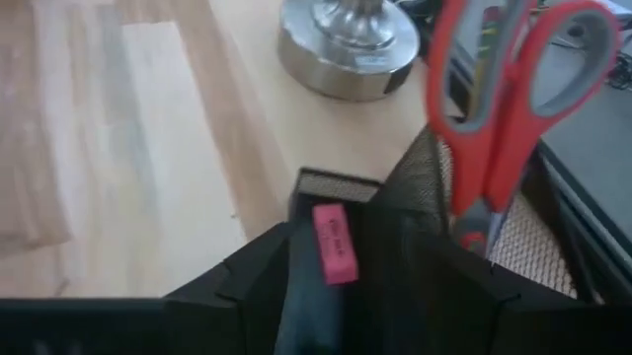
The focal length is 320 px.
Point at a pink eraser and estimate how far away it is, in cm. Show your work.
Location: (334, 245)
Opposite edges: (327, 204), (343, 283)
Size in pixels = √((343 − 327)² + (283 − 204)²) = 81 px
True size ≈ 4.9 cm
Depth = focal length × true size ÷ size in pixels = 320 × 4.9 ÷ 81 = 19.4 cm
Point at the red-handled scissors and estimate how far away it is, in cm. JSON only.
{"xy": [499, 108], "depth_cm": 13.4}
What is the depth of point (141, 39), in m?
0.271
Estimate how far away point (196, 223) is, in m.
0.202
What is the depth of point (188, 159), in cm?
22.3
